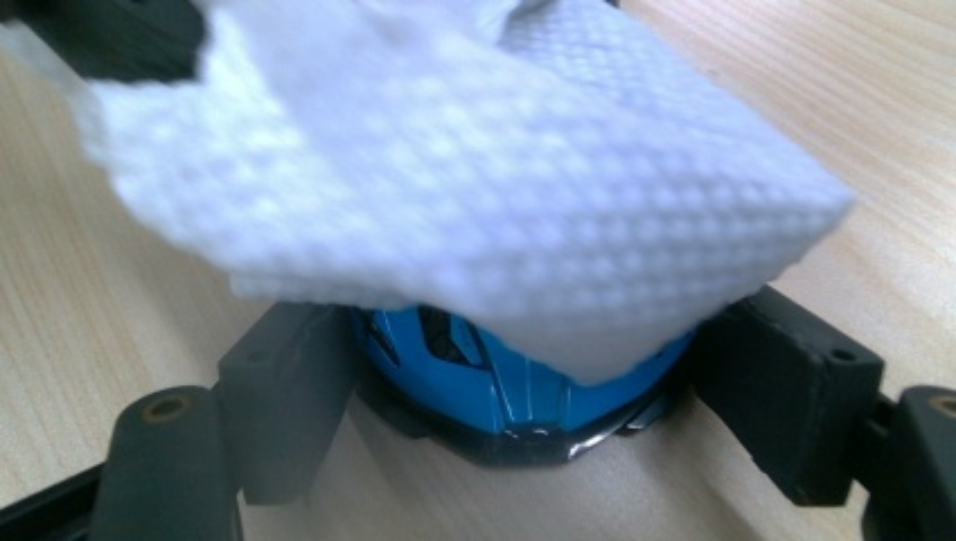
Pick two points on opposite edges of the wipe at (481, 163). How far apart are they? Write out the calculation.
Actual size ≈ 8.1 cm
Edges: (173, 84), (807, 247)
Size in the image = √((807 − 173)² + (247 − 84)²) = 655 px
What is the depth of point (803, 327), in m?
0.067
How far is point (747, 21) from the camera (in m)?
0.163
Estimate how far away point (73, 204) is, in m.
0.129
